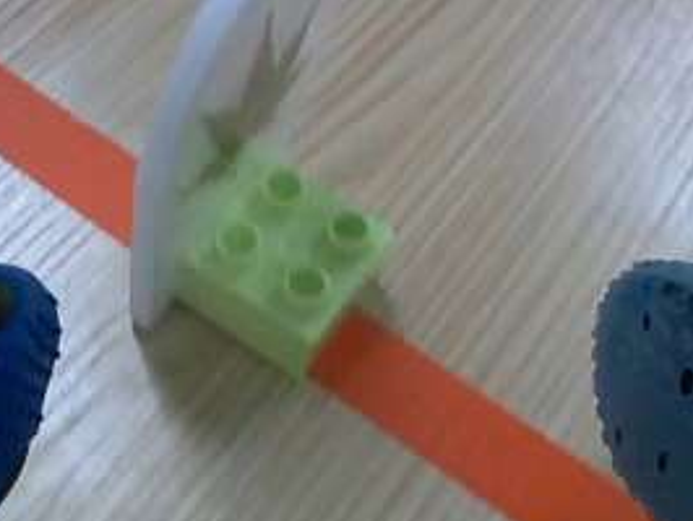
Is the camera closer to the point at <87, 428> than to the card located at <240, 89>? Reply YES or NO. NO.
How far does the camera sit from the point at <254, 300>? ~7.9 inches.
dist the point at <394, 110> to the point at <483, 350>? ~2.6 inches.
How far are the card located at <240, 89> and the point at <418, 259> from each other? ~2.9 inches.
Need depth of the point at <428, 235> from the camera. ~9.4 inches.
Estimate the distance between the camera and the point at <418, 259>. ~9.2 inches.
